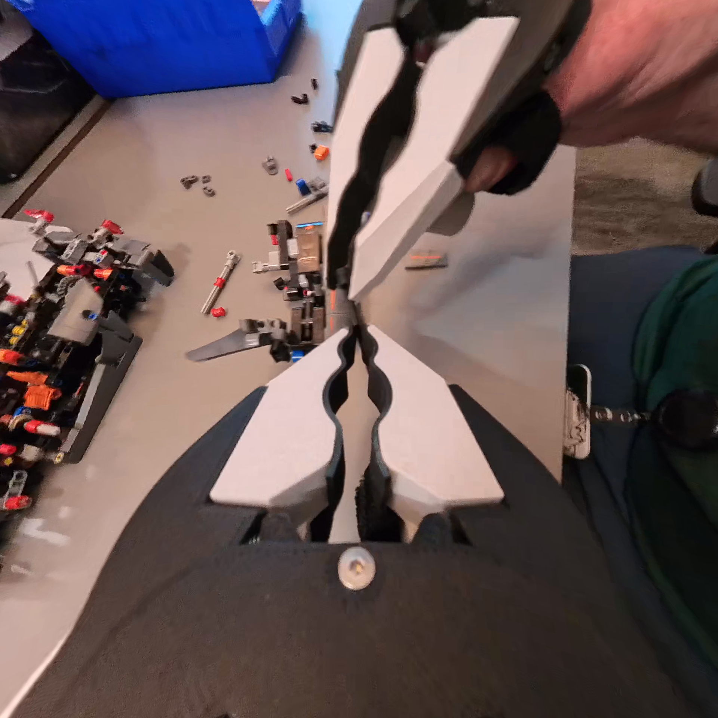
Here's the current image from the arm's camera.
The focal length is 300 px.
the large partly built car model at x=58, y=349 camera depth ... 0.224 m
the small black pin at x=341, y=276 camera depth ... 0.141 m
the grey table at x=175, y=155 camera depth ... 0.350 m
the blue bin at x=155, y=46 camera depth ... 0.357 m
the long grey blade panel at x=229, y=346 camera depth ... 0.168 m
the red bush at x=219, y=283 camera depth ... 0.255 m
